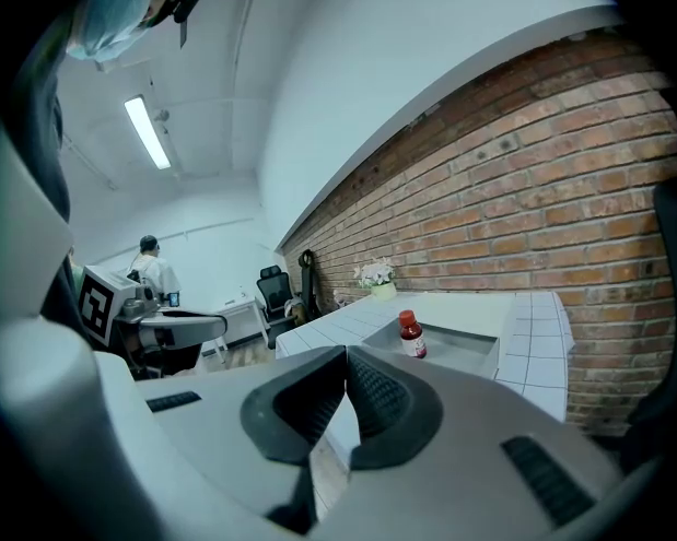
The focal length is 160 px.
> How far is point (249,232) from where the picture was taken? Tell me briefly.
2.88m, roughly.
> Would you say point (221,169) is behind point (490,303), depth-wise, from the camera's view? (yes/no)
yes
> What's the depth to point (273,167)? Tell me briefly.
Depth: 1.75m.
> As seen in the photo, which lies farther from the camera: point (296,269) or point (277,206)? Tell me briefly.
The farther one is point (296,269).
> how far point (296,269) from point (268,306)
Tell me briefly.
0.80m
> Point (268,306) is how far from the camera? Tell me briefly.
That's 2.53m.
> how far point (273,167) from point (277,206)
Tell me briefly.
It comes to 0.48m.
